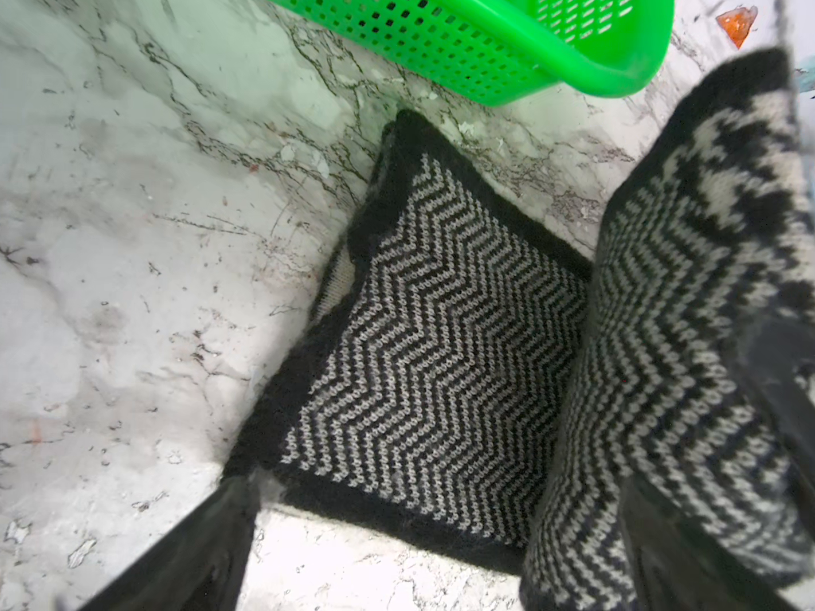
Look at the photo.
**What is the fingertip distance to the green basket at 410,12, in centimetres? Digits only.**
18.9

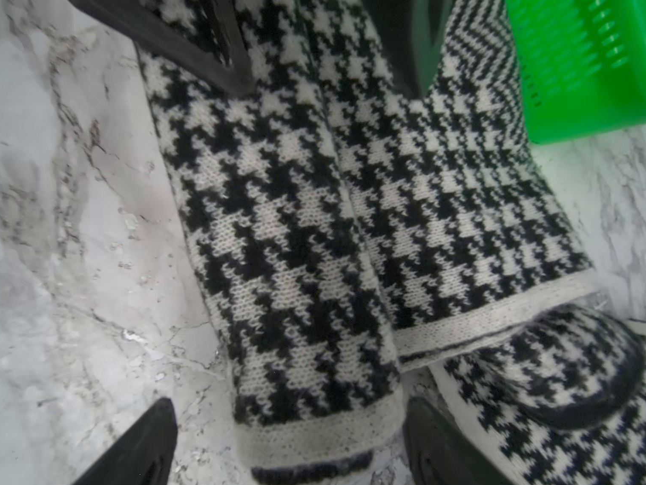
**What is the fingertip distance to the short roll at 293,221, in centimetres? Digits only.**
6.8

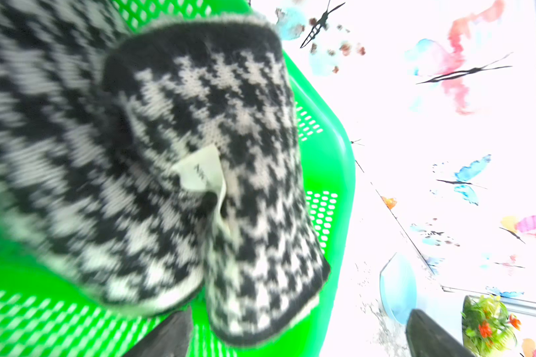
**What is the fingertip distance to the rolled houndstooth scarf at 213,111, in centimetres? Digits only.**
10.1

